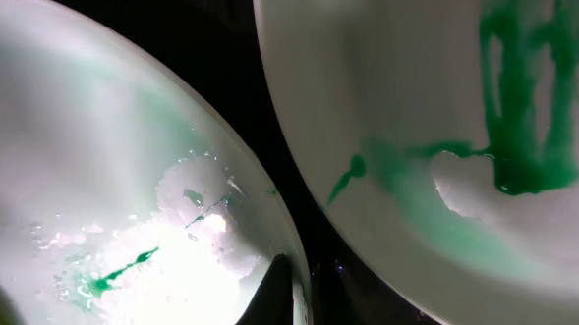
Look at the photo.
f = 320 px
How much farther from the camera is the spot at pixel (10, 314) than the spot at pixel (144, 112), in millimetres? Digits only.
26
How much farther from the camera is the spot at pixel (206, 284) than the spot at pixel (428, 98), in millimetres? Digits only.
27
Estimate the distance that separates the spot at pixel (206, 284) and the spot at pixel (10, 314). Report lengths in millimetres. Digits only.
74
